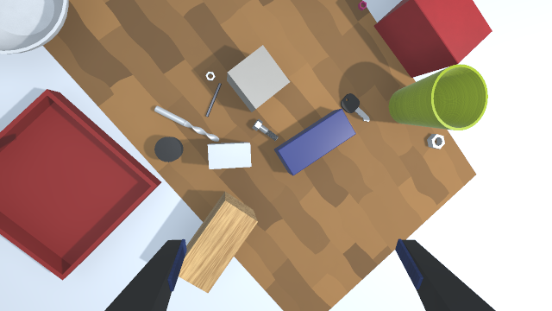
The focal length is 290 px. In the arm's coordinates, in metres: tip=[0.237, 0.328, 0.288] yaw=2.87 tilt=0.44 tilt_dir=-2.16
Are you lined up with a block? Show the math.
Block: at (228, 155)
Going straight down, the gripper lands at: (242, 164)
Error right in the picture ≈ -0.018 m
Error up in the picture ≈ 0.015 m
Picture right, in the arm's axes = (cos(yaw), sin(yaw)) = (cos(2.87), sin(2.87)) = (-0.963, 0.268)
Picture up, in the arm's axes = (-sin(yaw), cos(yaw)) = (-0.268, -0.963)
Move = error right × picture right + error up × picture up = -0.018 × (-0.963, 0.268) + 0.015 × (-0.268, -0.963) = (0.013, -0.019) m
Target = tip + move = (0.237, 0.328) + (0.013, -0.019) = (0.250, 0.309) m
Distance to move = √(0.013² + (-0.019)²) = 0.023 m
Lined up (within 0.02 m)? 0.023 ≥ 0.02, so no
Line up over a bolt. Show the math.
Bolt: at (264, 130)
Going straight down, the gripper lands at: (242, 164)
Error right in the picture ≈ 0.027 m
Error up in the picture ≈ 0.045 m
Picture right, in the arm's axes = (cos(yaw), sin(yaw)) = (cos(2.87), sin(2.87)) = (-0.963, 0.268)
Picture up, in the arm's axes = (-sin(yaw), cos(yaw)) = (-0.268, -0.963)
Move = error right × picture right + error up × picture up = 0.027 × (-0.963, 0.268) + 0.045 × (-0.268, -0.963) = (-0.038, -0.036) m
Target = tip + move = (0.237, 0.328) + (-0.038, -0.036) = (0.199, 0.292) m
Distance to move = √((-0.038)² + (-0.036)²) = 0.052 m
Lined up before moving (within 0.02 m)? 0.052 ≥ 0.02, so no
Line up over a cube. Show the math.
Cube: at (257, 79)
Going straight down, the gripper lands at: (242, 164)
Error right in the picture ≈ 0.013 m
Error up in the picture ≈ 0.100 m
Picture right, in the arm's axes = (cos(yaw), sin(yaw)) = (cos(2.87), sin(2.87)) = (-0.963, 0.268)
Picture up, in the arm's axes = (-sin(yaw), cos(yaw)) = (-0.268, -0.963)
Move = error right × picture right + error up × picture up = 0.013 × (-0.963, 0.268) + 0.100 × (-0.268, -0.963) = (-0.039, -0.093) m
Target = tip + move = (0.237, 0.328) + (-0.039, -0.093) = (0.198, 0.235) m
Distance to move = √((-0.039)² + (-0.093)²) = 0.101 m
Lined up before moving (within 0.02 m)? 0.101 ≥ 0.02, so no
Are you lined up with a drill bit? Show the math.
Drill bit: at (184, 123)
Going straight down, the gripper lands at: (242, 164)
Error right in the picture ≈ -0.071 m
Error up in the picture ≈ 0.052 m
Picture right, in the arm's axes = (cos(yaw), sin(yaw)) = (cos(2.87), sin(2.87)) = (-0.963, 0.268)
Picture up, in the arm's axes = (-sin(yaw), cos(yaw)) = (-0.268, -0.963)
Move = error right × picture right + error up × picture up = -0.071 × (-0.963, 0.268) + 0.052 × (-0.268, -0.963) = (0.054, -0.069) m
Target = tip + move = (0.237, 0.328) + (0.054, -0.069) = (0.291, 0.259) m
Distance to move = √(0.054² + (-0.069)²) = 0.088 m
Lined up (within 0.02 m)? 0.088 ≥ 0.02, so no
